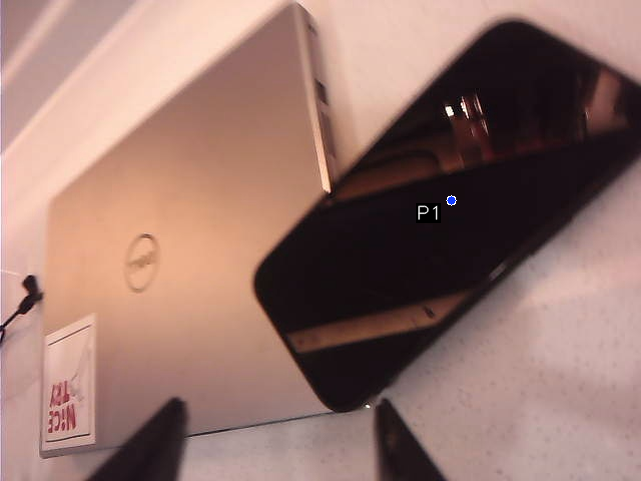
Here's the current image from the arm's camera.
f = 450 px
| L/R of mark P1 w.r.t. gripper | Right |
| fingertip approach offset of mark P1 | 101 millimeters |
